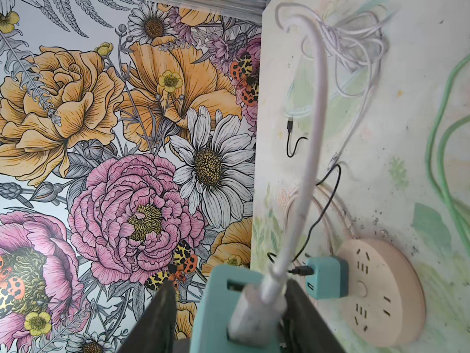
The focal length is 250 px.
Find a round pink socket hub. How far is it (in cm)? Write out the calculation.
Location: (381, 289)
Edges: (348, 292), (423, 292)
Apparent span = 423 − 348 = 75 px
Actual span ≈ 7.7 cm
Distance = focal length × actual span ÷ apparent span = 250 × 7.7 ÷ 75 = 25.7 cm
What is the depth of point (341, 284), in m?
0.298
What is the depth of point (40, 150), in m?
0.632
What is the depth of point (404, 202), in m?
0.268
